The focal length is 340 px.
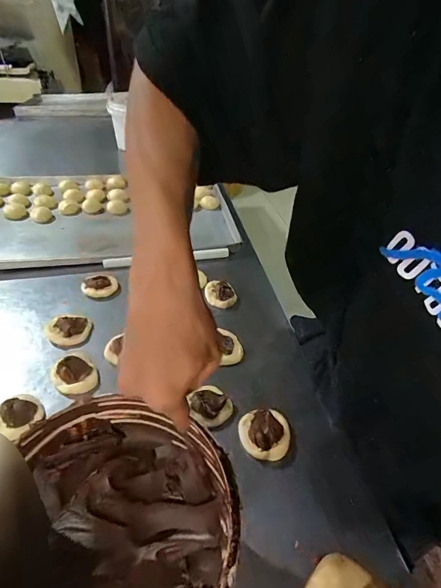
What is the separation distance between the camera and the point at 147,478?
14.36 inches

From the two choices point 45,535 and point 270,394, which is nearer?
point 45,535

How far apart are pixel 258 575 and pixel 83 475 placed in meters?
0.23

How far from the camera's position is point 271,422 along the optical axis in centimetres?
48.8

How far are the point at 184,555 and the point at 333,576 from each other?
14.2 centimetres

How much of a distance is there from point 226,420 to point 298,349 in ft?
0.61

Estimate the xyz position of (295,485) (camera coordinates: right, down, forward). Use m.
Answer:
(0.101, 0.258, 0.455)

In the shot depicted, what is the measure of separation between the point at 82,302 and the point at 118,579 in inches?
18.90

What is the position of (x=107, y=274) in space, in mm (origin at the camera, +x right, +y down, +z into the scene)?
(-246, -43, 740)

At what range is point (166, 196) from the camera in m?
0.26

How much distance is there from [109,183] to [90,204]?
118 mm

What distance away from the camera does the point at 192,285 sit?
25.5cm

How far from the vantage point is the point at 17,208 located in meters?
0.89

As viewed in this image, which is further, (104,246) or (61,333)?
(104,246)

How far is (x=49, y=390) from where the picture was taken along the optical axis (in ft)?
1.76

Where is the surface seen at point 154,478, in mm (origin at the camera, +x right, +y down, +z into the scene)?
(-71, 200, 366)

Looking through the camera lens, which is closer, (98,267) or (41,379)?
(41,379)

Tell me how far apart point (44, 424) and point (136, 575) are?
163mm

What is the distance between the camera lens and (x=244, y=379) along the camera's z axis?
0.58 metres

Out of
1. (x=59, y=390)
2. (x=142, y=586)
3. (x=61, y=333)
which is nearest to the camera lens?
(x=142, y=586)

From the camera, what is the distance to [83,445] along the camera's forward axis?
0.36 m

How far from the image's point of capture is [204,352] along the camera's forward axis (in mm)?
256

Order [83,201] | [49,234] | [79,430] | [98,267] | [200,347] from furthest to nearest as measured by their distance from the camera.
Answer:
[83,201]
[49,234]
[98,267]
[79,430]
[200,347]
